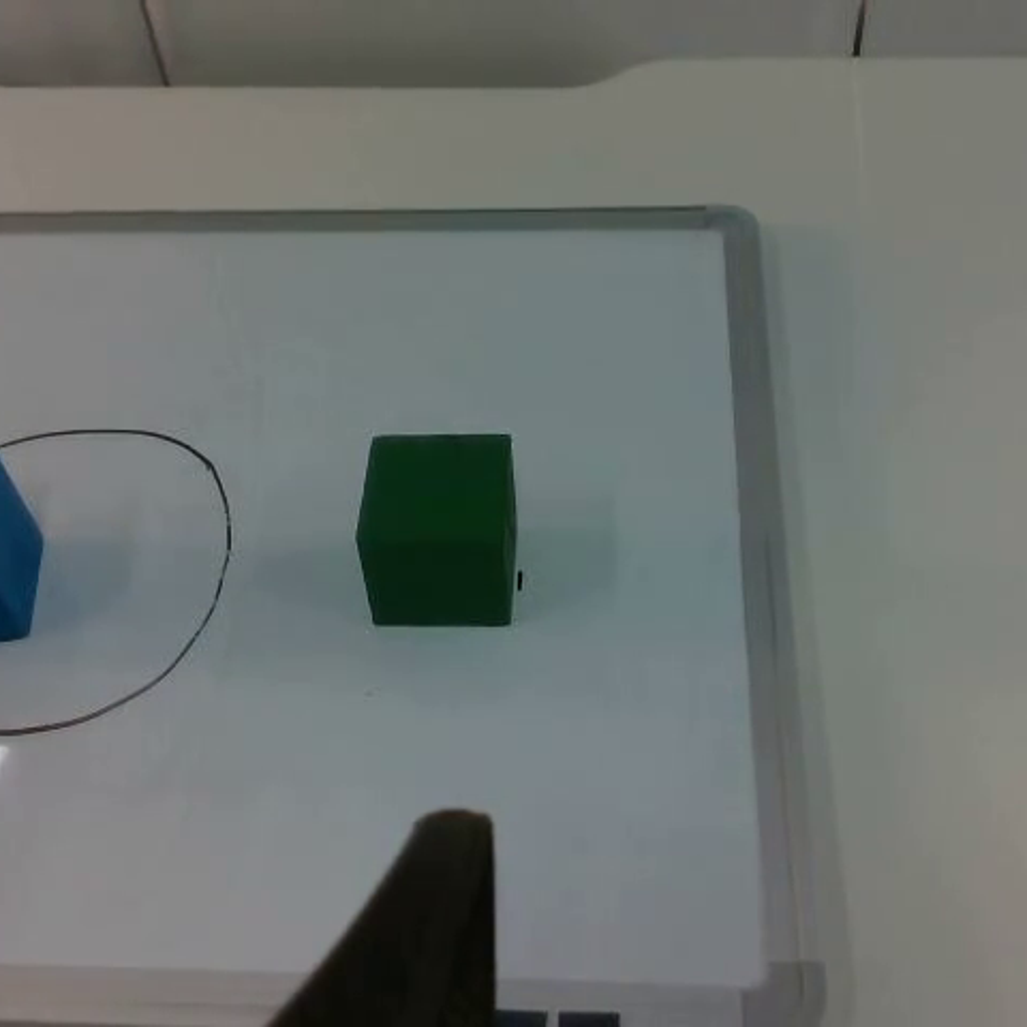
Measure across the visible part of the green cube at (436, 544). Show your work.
True size ≈ 6.7 cm
Edges: (436, 435), (436, 625)
Size in pixels = 625 - 435 = 190 px
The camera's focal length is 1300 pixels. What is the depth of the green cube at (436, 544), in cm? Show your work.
Depth = focal length * true size / size in pixels = 1300 * 6.7 / 190 = 45.8 cm
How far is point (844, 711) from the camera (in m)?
0.434
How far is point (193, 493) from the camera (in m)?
0.511
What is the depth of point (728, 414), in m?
0.522
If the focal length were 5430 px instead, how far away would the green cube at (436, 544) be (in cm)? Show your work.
Depth = focal length * true size / size in pixels = 5430 * 6.7 / 190 = 191.5 cm
